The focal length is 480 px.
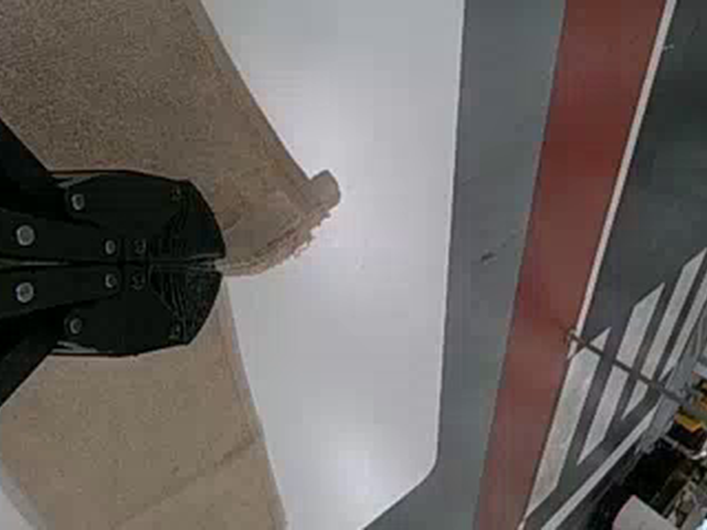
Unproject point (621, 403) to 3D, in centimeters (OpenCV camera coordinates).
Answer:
(292.5, 150.7, 502.1)

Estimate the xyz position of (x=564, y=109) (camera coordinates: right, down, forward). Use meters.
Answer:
(0.959, -0.709, 2.109)

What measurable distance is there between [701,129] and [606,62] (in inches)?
67.42

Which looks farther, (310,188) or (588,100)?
(588,100)

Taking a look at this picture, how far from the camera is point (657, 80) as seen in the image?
2547mm

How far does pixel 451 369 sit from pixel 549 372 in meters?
1.297

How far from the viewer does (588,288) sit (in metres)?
3.163

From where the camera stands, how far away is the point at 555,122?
6.926 ft

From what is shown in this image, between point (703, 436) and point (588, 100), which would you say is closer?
point (588, 100)

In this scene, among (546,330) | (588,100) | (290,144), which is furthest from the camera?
(546,330)

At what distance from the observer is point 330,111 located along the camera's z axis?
1.249 feet

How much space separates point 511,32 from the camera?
5.533ft

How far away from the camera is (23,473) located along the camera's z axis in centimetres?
34.7

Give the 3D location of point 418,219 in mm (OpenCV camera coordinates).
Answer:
(69, -47, 499)

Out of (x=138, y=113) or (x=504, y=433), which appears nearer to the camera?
(x=138, y=113)

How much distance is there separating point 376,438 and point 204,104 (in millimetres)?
477

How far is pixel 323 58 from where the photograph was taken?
1.175 feet

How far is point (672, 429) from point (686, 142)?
5971 millimetres

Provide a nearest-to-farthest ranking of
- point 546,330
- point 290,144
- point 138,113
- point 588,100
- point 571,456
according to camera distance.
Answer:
1. point 138,113
2. point 290,144
3. point 588,100
4. point 546,330
5. point 571,456

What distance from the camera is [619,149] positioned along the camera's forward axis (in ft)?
8.536

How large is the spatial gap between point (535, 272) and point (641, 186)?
1.128 metres

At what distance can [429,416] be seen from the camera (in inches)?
27.49

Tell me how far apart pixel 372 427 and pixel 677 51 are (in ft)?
9.800
